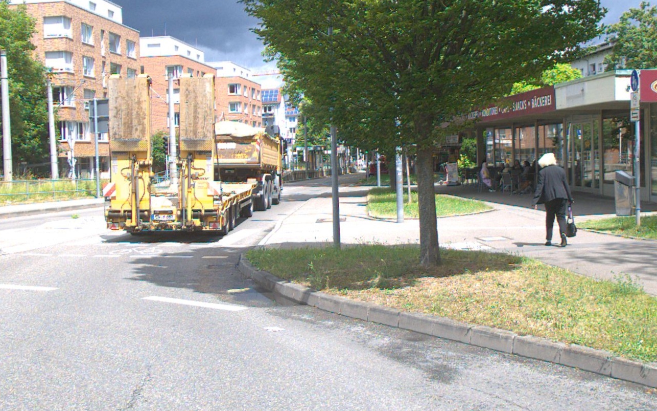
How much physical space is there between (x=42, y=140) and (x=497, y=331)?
61.8 metres

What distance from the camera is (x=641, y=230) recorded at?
15.7 m

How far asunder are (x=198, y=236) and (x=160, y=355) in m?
12.5

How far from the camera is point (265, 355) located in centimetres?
729

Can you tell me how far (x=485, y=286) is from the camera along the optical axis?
9.47m

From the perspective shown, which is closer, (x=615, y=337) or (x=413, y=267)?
(x=615, y=337)

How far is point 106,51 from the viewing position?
76805 millimetres

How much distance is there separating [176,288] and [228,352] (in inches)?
168

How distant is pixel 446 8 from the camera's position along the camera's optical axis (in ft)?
34.0

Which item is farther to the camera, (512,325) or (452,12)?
(452,12)

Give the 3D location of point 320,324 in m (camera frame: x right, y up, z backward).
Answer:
(-0.09, -1.20, -8.84)

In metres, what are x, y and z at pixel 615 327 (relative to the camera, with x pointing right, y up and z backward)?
(2.50, -1.01, -7.28)

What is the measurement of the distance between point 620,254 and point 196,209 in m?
8.75

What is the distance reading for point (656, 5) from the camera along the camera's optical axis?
222ft

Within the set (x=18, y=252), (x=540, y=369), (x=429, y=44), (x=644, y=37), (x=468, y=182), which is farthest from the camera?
(x=644, y=37)

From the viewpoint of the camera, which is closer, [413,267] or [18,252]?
[413,267]

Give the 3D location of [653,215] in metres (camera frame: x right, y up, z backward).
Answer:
(7.55, -0.21, -19.34)

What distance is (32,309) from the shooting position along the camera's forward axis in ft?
32.5

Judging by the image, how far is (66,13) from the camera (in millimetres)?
68241

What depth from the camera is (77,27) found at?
7043 centimetres

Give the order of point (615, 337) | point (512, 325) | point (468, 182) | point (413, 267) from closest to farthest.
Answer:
point (615, 337), point (512, 325), point (413, 267), point (468, 182)

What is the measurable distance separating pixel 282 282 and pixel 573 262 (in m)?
4.30

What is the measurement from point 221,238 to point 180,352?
11.7 meters
